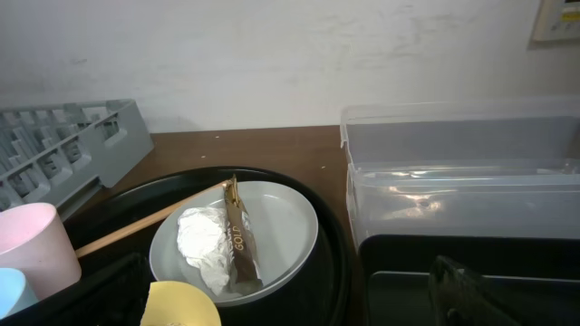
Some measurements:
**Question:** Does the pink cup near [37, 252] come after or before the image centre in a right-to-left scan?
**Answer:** after

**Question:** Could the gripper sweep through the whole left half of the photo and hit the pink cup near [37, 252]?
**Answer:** yes

